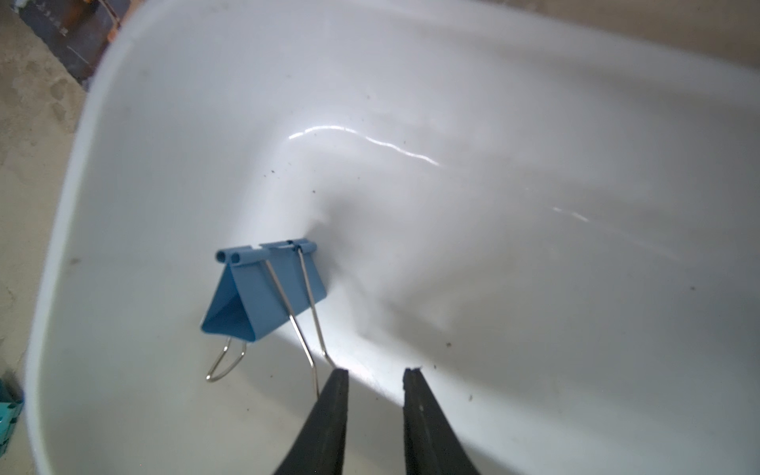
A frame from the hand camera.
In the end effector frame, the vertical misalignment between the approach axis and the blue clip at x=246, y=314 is 1.2 inches up.
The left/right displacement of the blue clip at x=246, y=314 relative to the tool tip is 1.6 inches left.
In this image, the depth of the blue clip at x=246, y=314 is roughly 3.2 inches.
